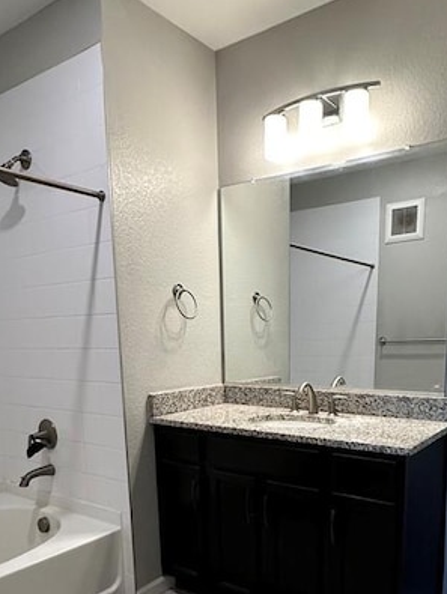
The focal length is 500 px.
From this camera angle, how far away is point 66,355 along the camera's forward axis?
245cm

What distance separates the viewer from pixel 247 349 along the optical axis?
2710 mm

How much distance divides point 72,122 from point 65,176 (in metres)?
0.22

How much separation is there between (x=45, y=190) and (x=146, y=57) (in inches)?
28.5

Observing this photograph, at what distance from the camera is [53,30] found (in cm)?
258

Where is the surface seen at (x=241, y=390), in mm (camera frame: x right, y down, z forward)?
(102, 527, 2666)

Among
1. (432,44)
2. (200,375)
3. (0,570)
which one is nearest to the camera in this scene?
(0,570)

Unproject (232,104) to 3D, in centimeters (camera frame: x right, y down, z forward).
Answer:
(6, -90, 284)

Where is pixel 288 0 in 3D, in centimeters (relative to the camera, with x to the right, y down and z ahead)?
(29, -119, 251)

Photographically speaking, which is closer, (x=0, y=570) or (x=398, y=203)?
(x=0, y=570)

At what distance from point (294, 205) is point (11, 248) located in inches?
56.6

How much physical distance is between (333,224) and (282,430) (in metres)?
1.04

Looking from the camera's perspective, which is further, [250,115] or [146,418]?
[250,115]

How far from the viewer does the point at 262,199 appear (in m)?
2.71

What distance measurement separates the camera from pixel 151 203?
8.13 feet

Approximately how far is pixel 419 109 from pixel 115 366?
5.40ft

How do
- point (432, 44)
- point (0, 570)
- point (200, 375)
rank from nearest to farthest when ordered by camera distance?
point (0, 570), point (432, 44), point (200, 375)

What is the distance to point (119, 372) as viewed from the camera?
2.23 metres

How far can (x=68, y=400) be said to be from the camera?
96.7 inches

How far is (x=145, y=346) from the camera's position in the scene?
2.35 m

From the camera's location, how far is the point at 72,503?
7.93 ft

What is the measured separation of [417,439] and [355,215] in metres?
1.10

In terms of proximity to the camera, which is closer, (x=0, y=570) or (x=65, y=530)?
(x=0, y=570)
